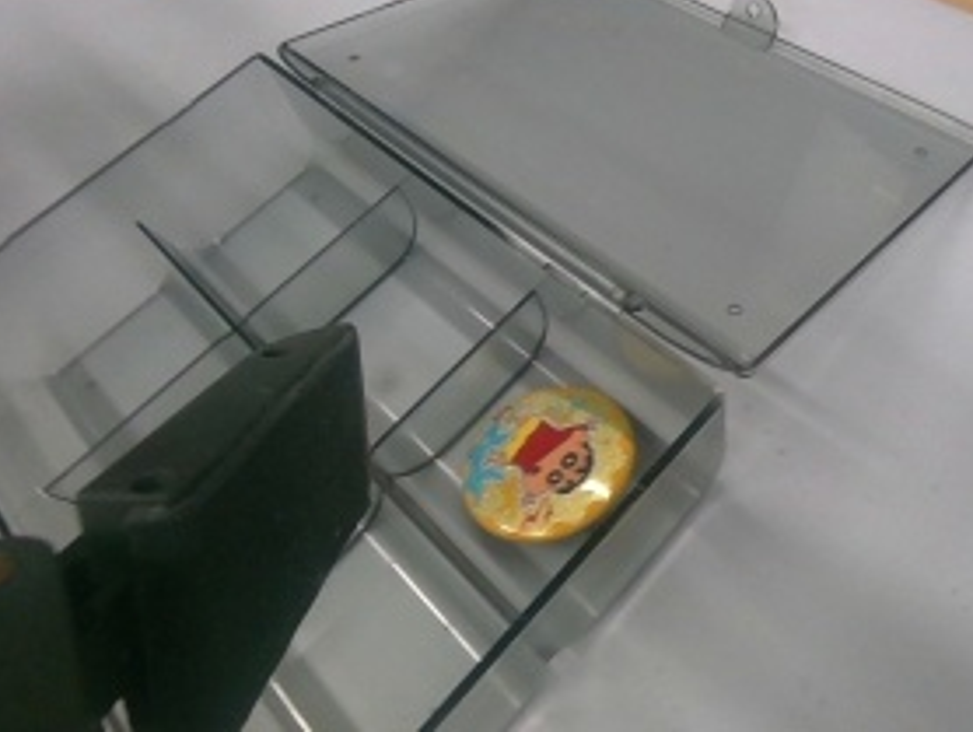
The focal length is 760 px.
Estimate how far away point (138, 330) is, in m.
0.240
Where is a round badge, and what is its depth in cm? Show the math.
Location: (554, 457)
Edge pixels: (486, 528), (610, 405)
Size in pixels = √((610 - 486)² + (528 - 405)²) = 175 px
Physical size ≈ 4.2 cm
Depth = focal length × physical size / size in pixels = 760 × 4.2 / 175 = 18.2 cm
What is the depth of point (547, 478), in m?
0.181
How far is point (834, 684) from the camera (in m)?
0.163
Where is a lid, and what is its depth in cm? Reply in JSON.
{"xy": [687, 159], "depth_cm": 24.3}
